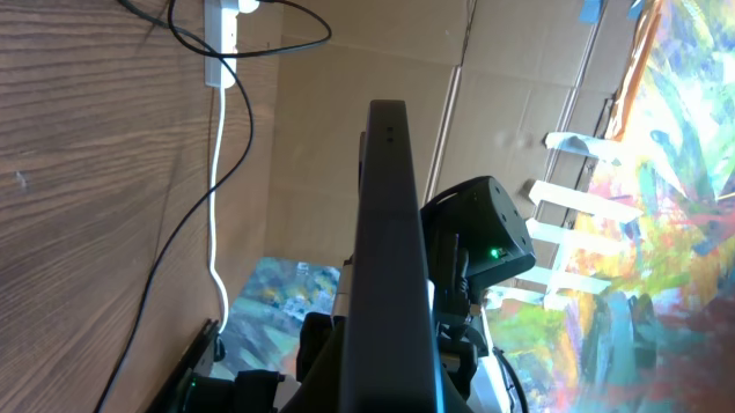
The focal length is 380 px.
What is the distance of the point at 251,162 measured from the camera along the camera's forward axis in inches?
32.23

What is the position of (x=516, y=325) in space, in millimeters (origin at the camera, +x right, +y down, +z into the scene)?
(472, 377, 1185)

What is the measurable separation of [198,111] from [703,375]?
1.688 meters

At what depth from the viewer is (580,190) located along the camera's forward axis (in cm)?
103.7

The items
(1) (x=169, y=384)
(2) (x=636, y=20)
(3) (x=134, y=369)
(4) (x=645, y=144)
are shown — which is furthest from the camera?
(4) (x=645, y=144)

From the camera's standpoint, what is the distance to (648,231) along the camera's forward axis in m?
1.080

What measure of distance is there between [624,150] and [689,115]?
178mm

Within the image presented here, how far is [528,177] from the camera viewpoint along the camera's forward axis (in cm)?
102.6

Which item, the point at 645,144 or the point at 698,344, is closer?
the point at 645,144

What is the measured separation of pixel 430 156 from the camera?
1008 millimetres

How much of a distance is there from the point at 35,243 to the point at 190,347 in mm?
394

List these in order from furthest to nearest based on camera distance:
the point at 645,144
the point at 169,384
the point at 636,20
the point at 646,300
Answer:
the point at 646,300 → the point at 645,144 → the point at 636,20 → the point at 169,384

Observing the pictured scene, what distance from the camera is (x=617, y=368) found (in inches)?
48.77

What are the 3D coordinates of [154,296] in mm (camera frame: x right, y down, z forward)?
(-265, 112, 465)

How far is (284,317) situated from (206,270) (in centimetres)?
58.2

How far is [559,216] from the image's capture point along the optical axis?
106.2 centimetres

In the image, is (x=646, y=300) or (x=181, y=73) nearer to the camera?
(x=181, y=73)

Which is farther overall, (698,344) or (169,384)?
(698,344)

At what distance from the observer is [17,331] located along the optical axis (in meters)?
0.271

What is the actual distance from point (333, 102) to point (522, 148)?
0.513m

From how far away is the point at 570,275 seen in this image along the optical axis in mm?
1126

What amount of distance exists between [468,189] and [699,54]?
42.48 inches

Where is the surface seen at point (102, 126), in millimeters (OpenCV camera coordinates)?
(-232, -70, 326)
